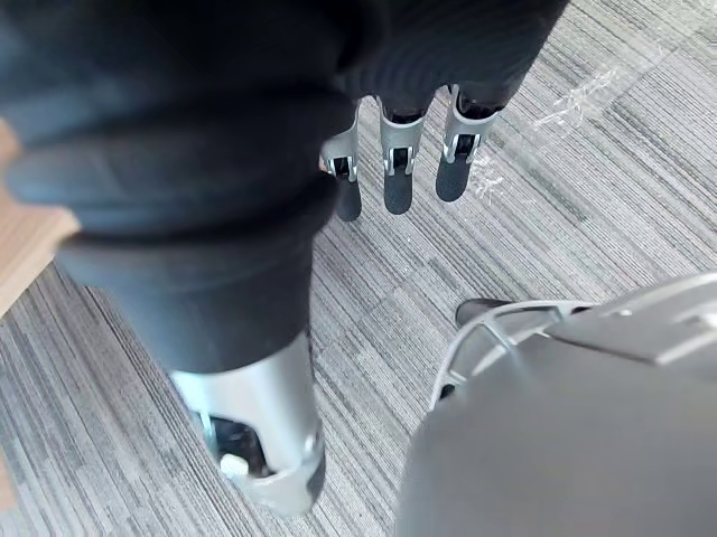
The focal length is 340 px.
In the actual world, the point at 555,411 is how far from the point at 259,125 (millimetres)? Number only. 102
I need the actual distance from the point at 454,252 to the point at 269,376, not the on-screen one. I need it in millimetres. Number only. 540
Compute the norm of the vector from the point at 48,328 to the point at 401,20. I need it in millimetres. Number only. 1106
Find the distance between the point at 465,237 and the camera. I need it in millimetres. Number only. 559
